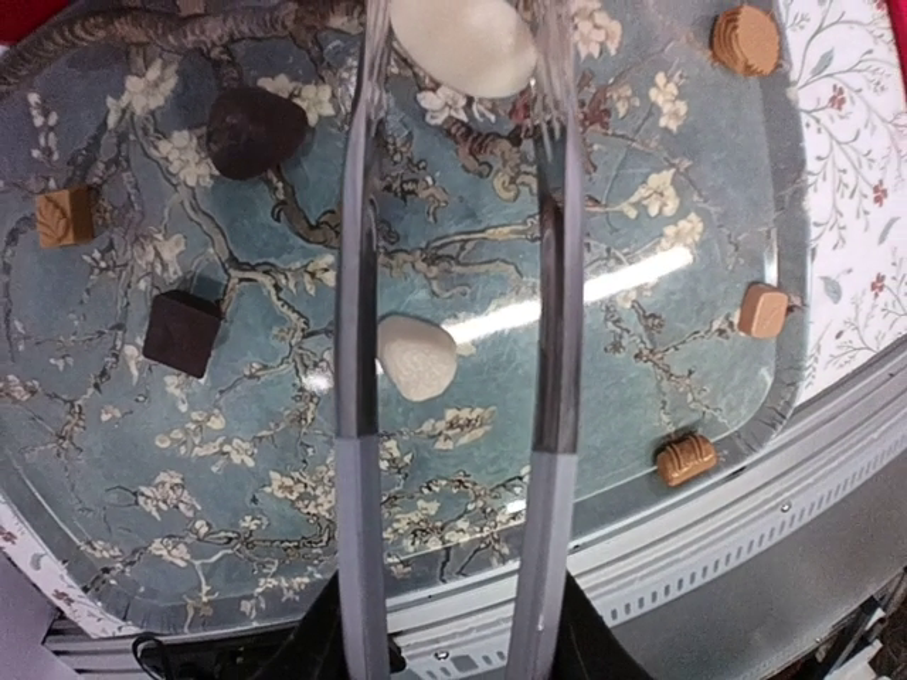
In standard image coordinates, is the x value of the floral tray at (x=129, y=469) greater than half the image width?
no
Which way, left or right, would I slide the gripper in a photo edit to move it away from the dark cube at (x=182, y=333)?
right
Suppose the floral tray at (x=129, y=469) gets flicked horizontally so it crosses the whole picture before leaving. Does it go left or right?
right
